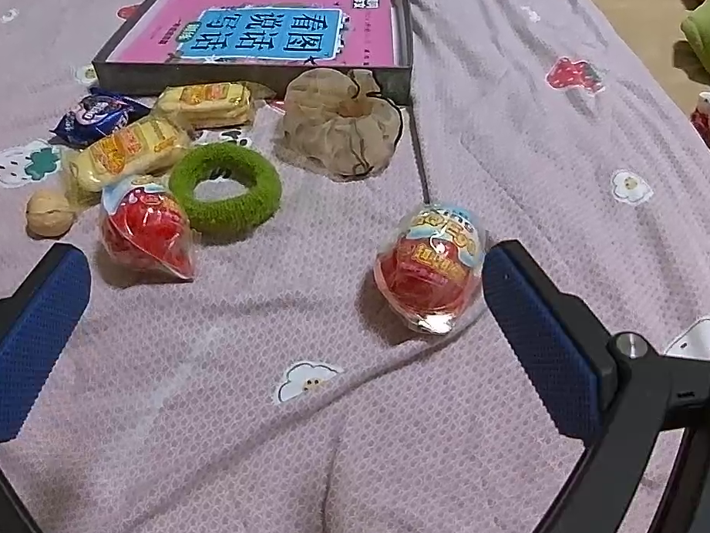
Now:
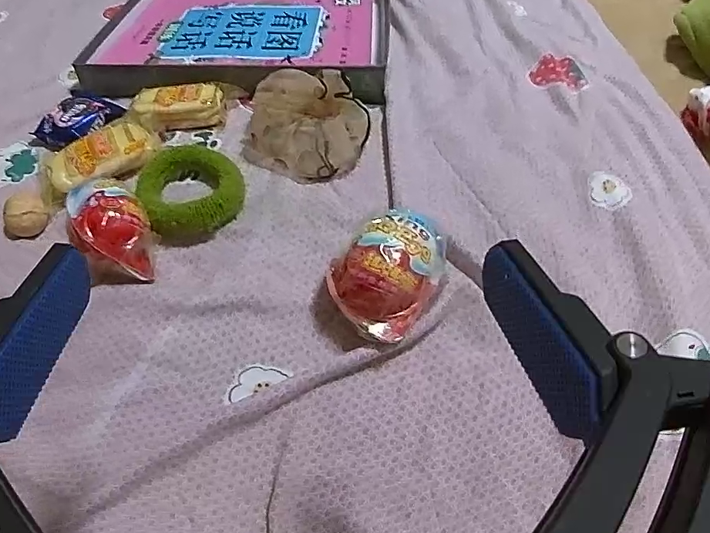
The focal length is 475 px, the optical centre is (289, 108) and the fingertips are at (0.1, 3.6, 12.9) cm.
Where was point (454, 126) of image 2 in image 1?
[480, 125]
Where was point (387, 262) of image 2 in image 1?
[437, 254]
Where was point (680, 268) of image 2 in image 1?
[700, 259]
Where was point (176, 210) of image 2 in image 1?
[214, 208]
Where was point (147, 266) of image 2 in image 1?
[187, 264]
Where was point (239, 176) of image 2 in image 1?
[274, 174]
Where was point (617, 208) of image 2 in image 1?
[639, 204]
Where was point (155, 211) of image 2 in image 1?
[192, 209]
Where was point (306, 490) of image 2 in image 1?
[360, 485]
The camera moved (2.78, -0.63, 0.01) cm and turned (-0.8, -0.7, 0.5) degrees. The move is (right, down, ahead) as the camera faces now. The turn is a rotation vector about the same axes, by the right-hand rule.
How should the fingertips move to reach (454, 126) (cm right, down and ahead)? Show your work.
Match in image 1: (480, 125)
Lens distortion: too large to triangulate
Depth ≈ 34.9 cm
Right of the camera ≈ 12.6 cm
Down from the camera ≈ 1.3 cm
Offset = (right, down, depth) - fingertips = (12.6, 1.3, 34.9) - (0.1, 3.6, 12.9) = (12.5, -2.3, 22.0) cm
Is that point where the fingertips would close? no
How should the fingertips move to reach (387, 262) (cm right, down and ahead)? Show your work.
Match in image 1: (437, 254)
Lens distortion: too large to triangulate
Depth ≈ 21.2 cm
Right of the camera ≈ 4.6 cm
Down from the camera ≈ 7.2 cm
Offset = (right, down, depth) - fingertips = (4.6, 7.2, 21.2) - (0.1, 3.6, 12.9) = (4.5, 3.6, 8.3) cm
Is that point where the fingertips would close? no
